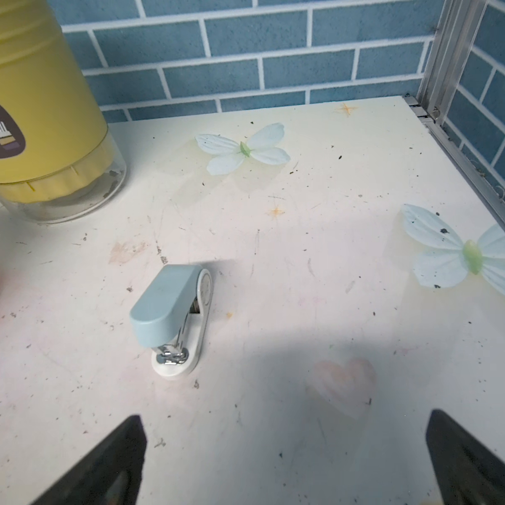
Q1. If the gripper sweeps from the far left of the camera view to the far right, does it pass the stapler near (169,301) after or before passing its current position?
A1. Before

Q2. If the stapler near (169,301) were pushed a little toward the left edge of the frame, would it get farther from the centre?
A2. Yes

